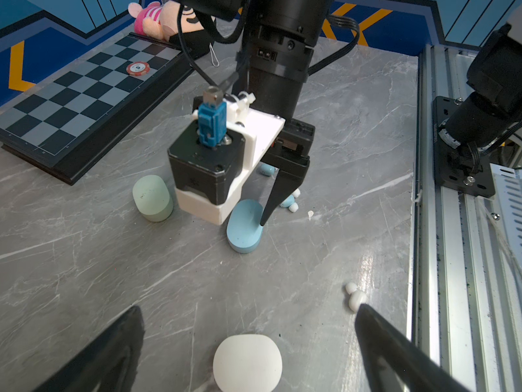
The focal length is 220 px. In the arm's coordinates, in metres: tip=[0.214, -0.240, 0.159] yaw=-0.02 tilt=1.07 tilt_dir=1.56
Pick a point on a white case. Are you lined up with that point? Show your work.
White case: at (247, 363)
Going straight down, the gripper lands at: (249, 338)
Offset right in the image ≈ -0.002 m
Offset up in the image ≈ -0.017 m
Image right, in the arm's axes = (cos(yaw), sin(yaw)) = (cos(-0.02), sin(-0.02)) = (1.000, -0.020)
Image up, in the arm's axes = (-sin(yaw), cos(yaw)) = (0.020, 1.000)
Move = offset right × image right + offset up × image up = -0.002 × (1.000, -0.020) + (-0.017) × (0.020, 1.000) = (-0.002, -0.017) m
Target = tip + move = (0.214, -0.240) + (-0.002, -0.017) = (0.212, -0.257) m
Length of the move = √((-0.002)² + (-0.017)²) = 0.017 m
Lined up (within 0.02 m)? 0.017 < 0.02, so yes
